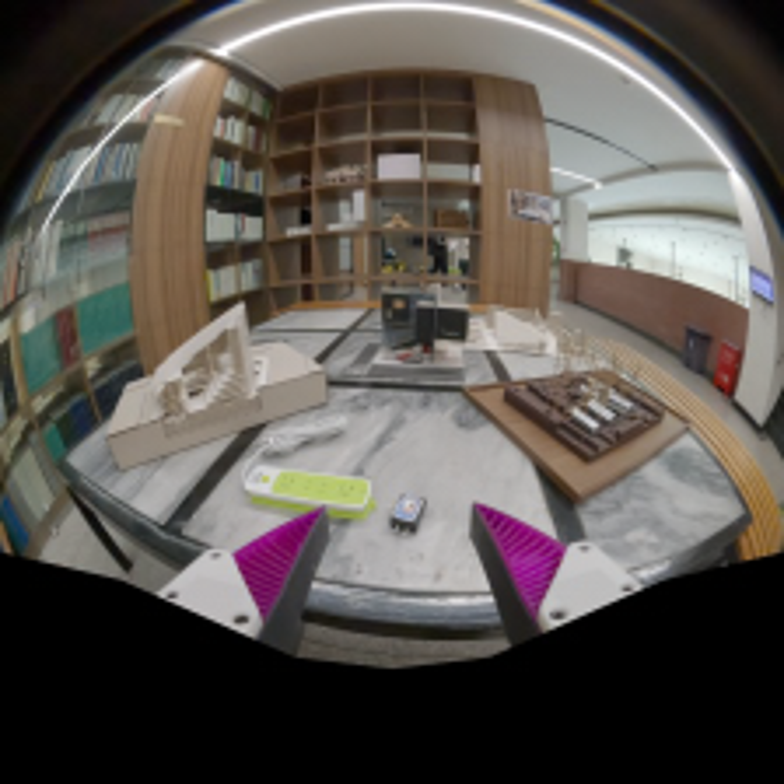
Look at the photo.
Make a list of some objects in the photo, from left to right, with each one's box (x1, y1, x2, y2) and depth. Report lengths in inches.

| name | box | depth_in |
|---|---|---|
| white architectural model | [108, 304, 326, 469] | 23.5 |
| green white power strip | [245, 466, 374, 518] | 17.0 |
| small black electronic device | [388, 494, 427, 532] | 15.6 |
| small black electronic device | [416, 301, 438, 350] | 34.8 |
| small black electronic device | [434, 304, 469, 343] | 34.9 |
| brown wooden board | [466, 382, 690, 504] | 18.0 |
| white architectural model | [466, 304, 556, 357] | 50.5 |
| dark brown architectural model | [504, 371, 665, 462] | 22.8 |

